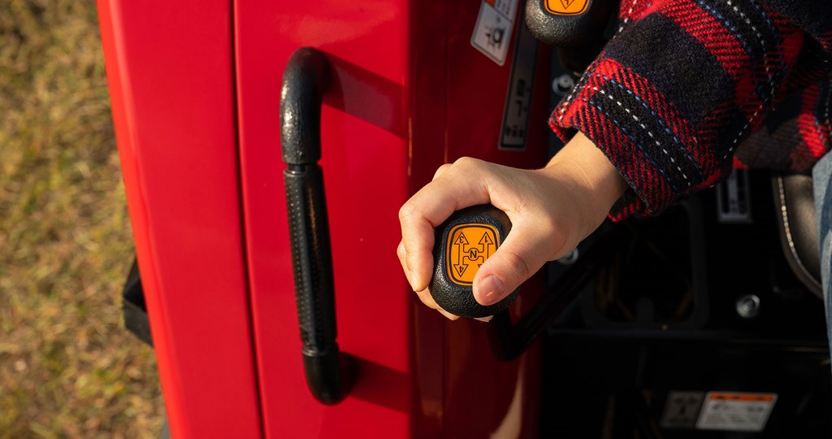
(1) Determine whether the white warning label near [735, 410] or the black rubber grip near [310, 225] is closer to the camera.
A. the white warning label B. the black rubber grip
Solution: B.
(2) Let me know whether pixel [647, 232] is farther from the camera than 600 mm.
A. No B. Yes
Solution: B.
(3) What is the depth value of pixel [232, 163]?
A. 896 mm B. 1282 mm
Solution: A.
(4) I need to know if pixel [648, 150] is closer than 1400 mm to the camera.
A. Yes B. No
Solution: A.
